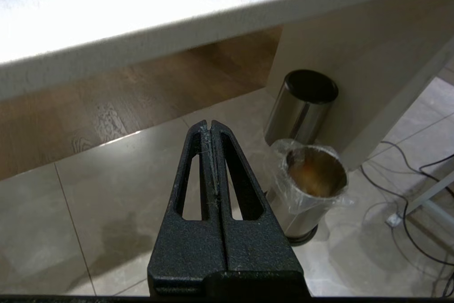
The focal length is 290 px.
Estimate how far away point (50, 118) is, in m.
1.405
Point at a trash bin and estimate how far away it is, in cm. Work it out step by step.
Location: (310, 91)
Edges: (276, 101), (323, 120)
Apparent span = sqrt((323 - 276)^2 + (120 - 101)^2) = 51 px
True span: about 19.5 cm
Distance from the camera = focal length * true span / apparent span = 290 * 19.5 / 51 = 110.9 cm
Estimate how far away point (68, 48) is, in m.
0.278
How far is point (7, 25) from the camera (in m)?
0.289
